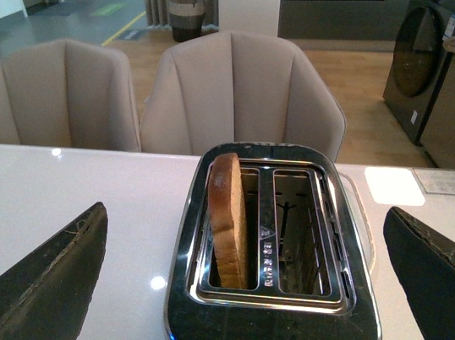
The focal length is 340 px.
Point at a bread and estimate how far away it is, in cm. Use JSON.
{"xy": [226, 221], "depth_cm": 25.3}
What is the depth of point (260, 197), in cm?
32.3
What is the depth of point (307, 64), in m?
0.842
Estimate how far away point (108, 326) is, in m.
0.416
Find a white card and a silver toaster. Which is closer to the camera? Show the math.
White card: at (392, 185), depth ≈ 63.2 cm
Silver toaster: at (272, 319), depth ≈ 22.1 cm
Compare the depths: 22.1 < 63.2
Closer: silver toaster
